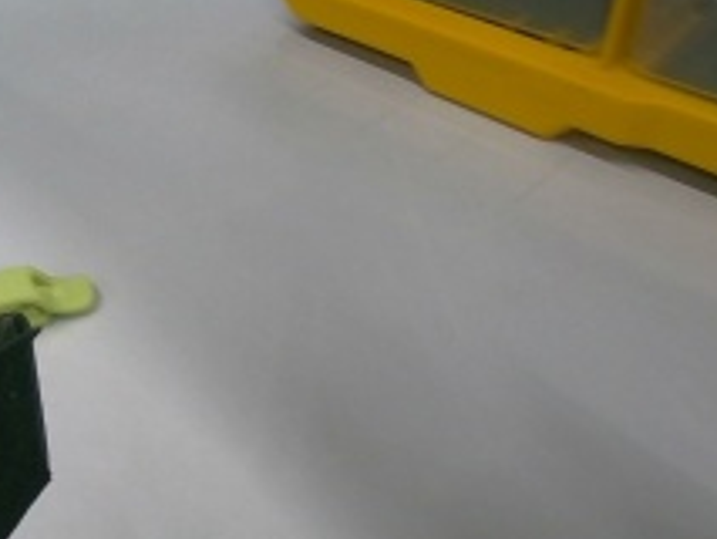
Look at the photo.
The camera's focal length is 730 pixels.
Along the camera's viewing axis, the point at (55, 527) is 14.2 centimeters out.
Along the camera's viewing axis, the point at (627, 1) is 21.4 centimeters out.
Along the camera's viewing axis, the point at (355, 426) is 16.2 centimeters out.
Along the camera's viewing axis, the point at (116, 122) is 25.4 centimeters out.
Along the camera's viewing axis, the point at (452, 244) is 20.8 centimeters out.
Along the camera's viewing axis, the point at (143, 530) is 14.2 centimeters out.
